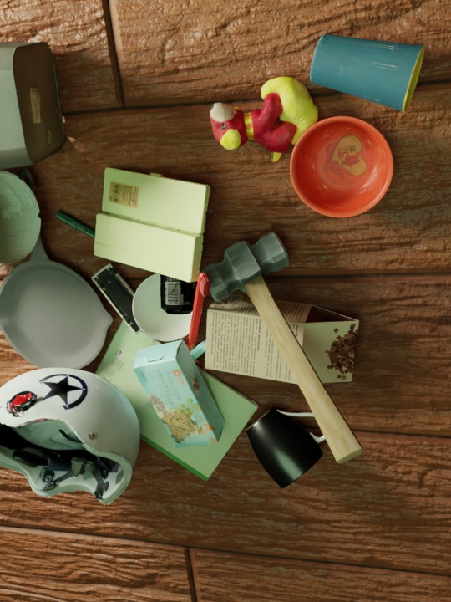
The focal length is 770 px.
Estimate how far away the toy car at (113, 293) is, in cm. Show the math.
Edge pixels: (93, 274), (140, 331)
Real span ≈ 11.2 cm
Span in pixels = √((140 − 93)² + (331 − 274)²) = 74 px
Depth = focal length × real span ÷ span in pixels = 770 × 11.2 ÷ 74 = 116.5 cm
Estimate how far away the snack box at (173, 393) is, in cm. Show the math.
Edge pixels: (154, 345), (204, 445)
Real span ≈ 17.0 cm
Span in pixels = √((204 − 154)² + (445 − 345)²) = 112 px
Depth = focal length × real span ÷ span in pixels = 770 × 17.0 ÷ 112 = 116.9 cm
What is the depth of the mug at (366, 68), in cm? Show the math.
Edge pixels: (314, 50), (417, 80)
Real span ≈ 13.0 cm
Span in pixels = √((417 − 314)² + (80 − 50)²) = 107 px
Depth = focal length × real span ÷ span in pixels = 770 × 13.0 ÷ 107 = 93.6 cm
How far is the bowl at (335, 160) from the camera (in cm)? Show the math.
Edge pixels: (289, 166), (393, 166)
Real span ≈ 13.5 cm
Span in pixels = 393 − 289 = 104 px
Depth = focal length × real span ÷ span in pixels = 770 × 13.5 ÷ 104 = 100.0 cm
